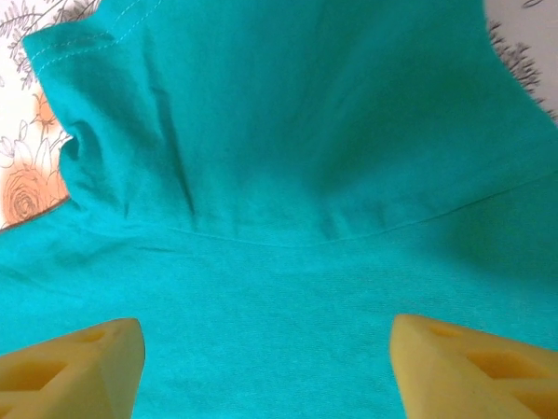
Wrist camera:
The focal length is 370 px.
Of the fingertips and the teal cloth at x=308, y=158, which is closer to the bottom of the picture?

The fingertips.

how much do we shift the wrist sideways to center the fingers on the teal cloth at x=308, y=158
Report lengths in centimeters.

Right by 1.5 centimetres.

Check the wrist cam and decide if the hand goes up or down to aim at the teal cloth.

Up.

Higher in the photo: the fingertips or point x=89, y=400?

The fingertips.

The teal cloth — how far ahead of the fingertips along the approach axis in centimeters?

5.0 centimetres.

